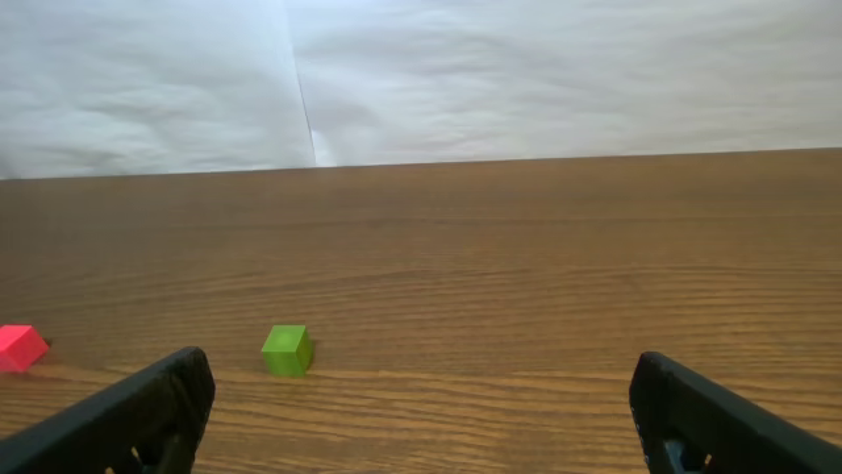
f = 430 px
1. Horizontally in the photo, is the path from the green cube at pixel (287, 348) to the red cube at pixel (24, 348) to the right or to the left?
Left
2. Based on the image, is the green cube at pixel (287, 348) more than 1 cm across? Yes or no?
Yes
